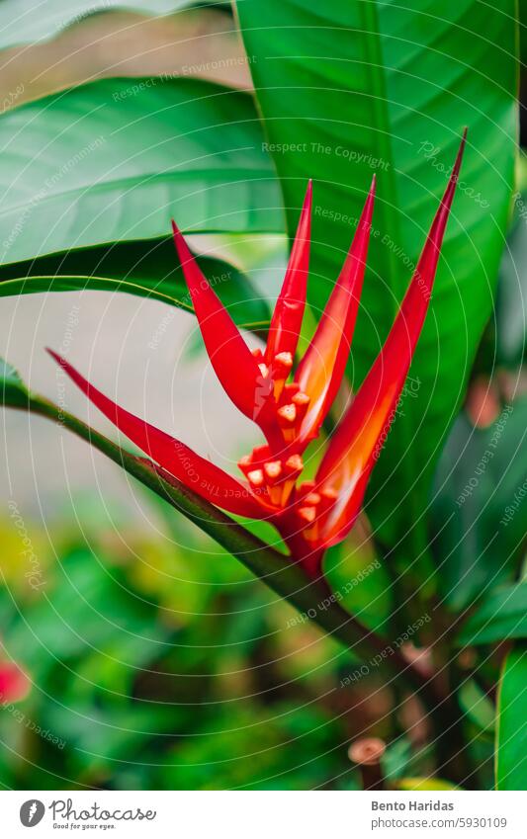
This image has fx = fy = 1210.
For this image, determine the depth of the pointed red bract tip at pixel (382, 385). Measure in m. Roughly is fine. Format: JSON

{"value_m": 0.29}

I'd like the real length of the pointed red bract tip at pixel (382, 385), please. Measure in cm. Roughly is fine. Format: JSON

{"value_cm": 11}

